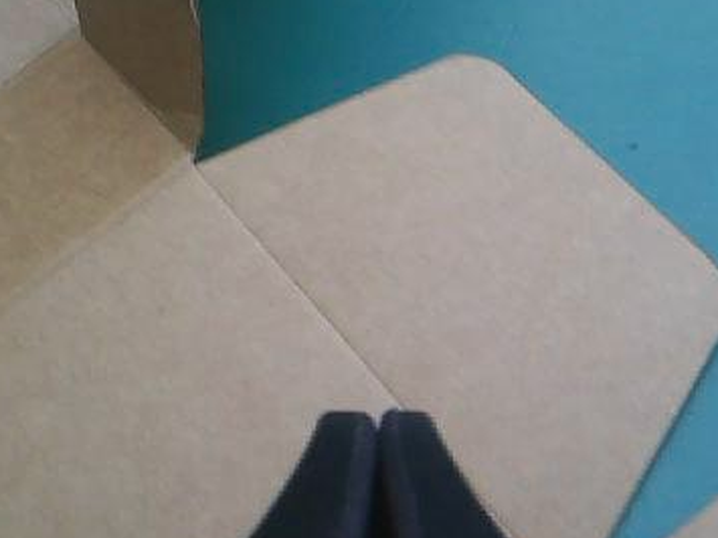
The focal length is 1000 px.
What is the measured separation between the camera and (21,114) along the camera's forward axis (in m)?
0.362

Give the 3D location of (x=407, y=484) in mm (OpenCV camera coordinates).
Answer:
(5, 21, 99)

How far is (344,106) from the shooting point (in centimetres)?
35.5

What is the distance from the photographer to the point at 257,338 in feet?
1.016

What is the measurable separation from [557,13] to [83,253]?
0.187 metres

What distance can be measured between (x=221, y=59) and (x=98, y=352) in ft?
0.424

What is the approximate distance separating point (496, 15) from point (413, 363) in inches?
5.51

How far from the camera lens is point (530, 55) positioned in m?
0.353

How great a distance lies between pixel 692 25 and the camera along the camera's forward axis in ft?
1.137

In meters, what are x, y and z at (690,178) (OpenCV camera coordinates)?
(0.107, -0.029, 0.321)

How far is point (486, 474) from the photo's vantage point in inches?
11.31

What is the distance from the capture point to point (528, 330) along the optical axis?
1.004 ft

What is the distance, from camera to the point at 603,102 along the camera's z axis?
340 millimetres

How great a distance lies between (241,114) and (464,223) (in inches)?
3.80

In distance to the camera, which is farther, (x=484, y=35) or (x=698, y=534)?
(x=484, y=35)

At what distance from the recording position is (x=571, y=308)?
1.010ft

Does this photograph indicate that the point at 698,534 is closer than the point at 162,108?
Yes

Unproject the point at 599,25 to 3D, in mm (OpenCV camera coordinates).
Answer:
(86, -87, 353)

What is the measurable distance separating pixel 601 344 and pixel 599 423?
0.024 m
